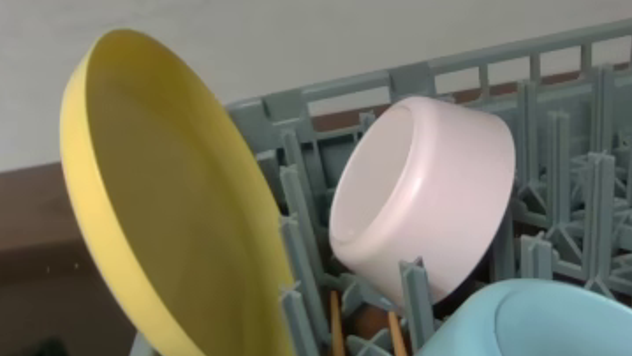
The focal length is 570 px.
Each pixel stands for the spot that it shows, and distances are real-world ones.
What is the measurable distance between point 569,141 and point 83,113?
1.001 ft

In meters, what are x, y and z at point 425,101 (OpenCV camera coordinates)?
(0.058, -0.040, 0.300)

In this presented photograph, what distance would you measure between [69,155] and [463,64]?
0.278 m

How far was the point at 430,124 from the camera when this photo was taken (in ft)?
0.918

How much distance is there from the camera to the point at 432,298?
270 mm

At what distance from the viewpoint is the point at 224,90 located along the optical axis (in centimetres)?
61.7

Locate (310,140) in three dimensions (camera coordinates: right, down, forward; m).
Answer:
(-0.003, -0.029, 0.435)

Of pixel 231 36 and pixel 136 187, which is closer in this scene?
pixel 136 187

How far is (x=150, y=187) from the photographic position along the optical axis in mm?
261

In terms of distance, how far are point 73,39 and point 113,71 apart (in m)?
0.391

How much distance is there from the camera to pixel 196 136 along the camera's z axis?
324 millimetres

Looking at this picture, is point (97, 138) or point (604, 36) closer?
point (97, 138)

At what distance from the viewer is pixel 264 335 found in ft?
0.952

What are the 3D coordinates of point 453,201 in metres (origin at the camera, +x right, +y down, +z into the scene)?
(0.063, 0.011, 0.259)

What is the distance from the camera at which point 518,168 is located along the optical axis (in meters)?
0.400

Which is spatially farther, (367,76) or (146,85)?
(367,76)

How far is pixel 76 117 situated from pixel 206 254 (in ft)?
0.329

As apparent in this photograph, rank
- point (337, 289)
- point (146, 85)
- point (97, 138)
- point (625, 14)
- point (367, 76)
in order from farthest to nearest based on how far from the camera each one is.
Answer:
point (625, 14), point (367, 76), point (337, 289), point (146, 85), point (97, 138)

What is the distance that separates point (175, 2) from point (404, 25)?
22.9 centimetres

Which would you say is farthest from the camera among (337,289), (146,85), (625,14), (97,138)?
(625,14)

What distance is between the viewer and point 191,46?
596mm

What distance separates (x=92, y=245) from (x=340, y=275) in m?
0.196

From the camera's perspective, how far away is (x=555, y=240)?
34.4 centimetres
